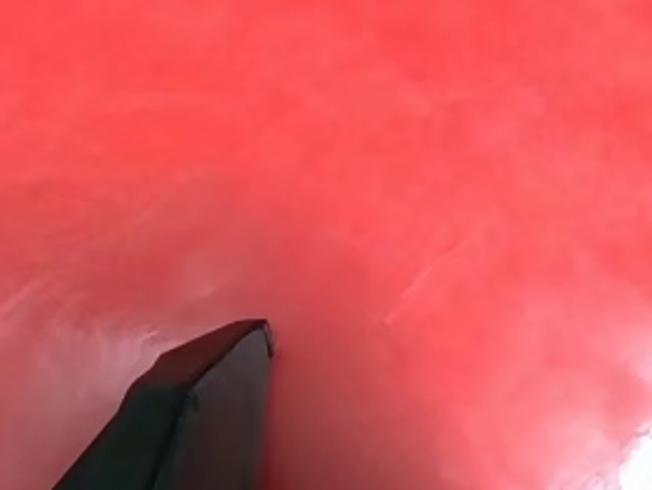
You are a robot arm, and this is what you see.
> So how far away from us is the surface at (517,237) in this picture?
13 centimetres
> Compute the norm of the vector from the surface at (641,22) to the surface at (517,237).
4 centimetres
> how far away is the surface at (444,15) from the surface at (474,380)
6 centimetres
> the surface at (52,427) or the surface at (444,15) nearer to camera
the surface at (52,427)
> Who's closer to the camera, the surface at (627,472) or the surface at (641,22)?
the surface at (627,472)
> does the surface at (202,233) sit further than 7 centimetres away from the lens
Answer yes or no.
yes
